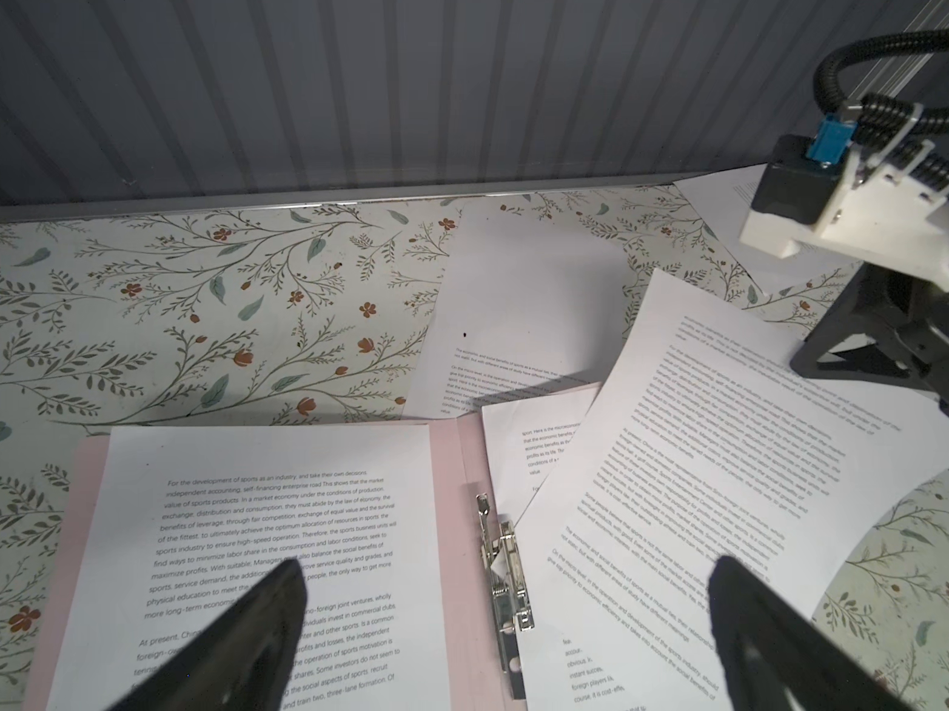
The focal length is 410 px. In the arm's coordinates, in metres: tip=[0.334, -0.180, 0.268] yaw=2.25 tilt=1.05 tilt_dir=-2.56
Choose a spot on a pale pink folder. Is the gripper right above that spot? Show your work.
Pale pink folder: at (471, 608)
Spot straight below the gripper: (448, 618)
Offset right in the picture: about 0.017 m
Offset up in the picture: about 0.005 m
Picture right, in the arm's axes = (cos(yaw), sin(yaw)) = (cos(2.25), sin(2.25)) = (-0.628, 0.778)
Picture up, in the arm's axes = (-sin(yaw), cos(yaw)) = (-0.778, -0.628)
Move = offset right * picture right + offset up * picture up = 0.017 * (-0.628, 0.778) + 0.005 * (-0.778, -0.628) = (-0.015, 0.010) m
Target = tip + move = (0.334, -0.180) + (-0.015, 0.010) = (0.319, -0.170) m
Length of the move = sqrt((-0.015)^2 + 0.010^2) = 0.018 m
Lined up (within 0.02 m)? 0.018 < 0.02, so yes
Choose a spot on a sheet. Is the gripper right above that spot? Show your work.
Sheet: at (721, 457)
Spot straight below the gripper: (448, 618)
Offset right in the picture: about 0.199 m
Offset up in the picture: about 0.095 m
Picture right, in the arm's axes = (cos(yaw), sin(yaw)) = (cos(2.25), sin(2.25)) = (-0.628, 0.778)
Picture up, in the arm's axes = (-sin(yaw), cos(yaw)) = (-0.778, -0.628)
Move = offset right * picture right + offset up * picture up = 0.199 * (-0.628, 0.778) + 0.095 * (-0.778, -0.628) = (-0.199, 0.095) m
Target = tip + move = (0.334, -0.180) + (-0.199, 0.095) = (0.135, -0.085) m
Length of the move = sqrt((-0.199)^2 + 0.095^2) = 0.221 m
Lined up (within 0.02 m)? 0.221 >= 0.02, so no
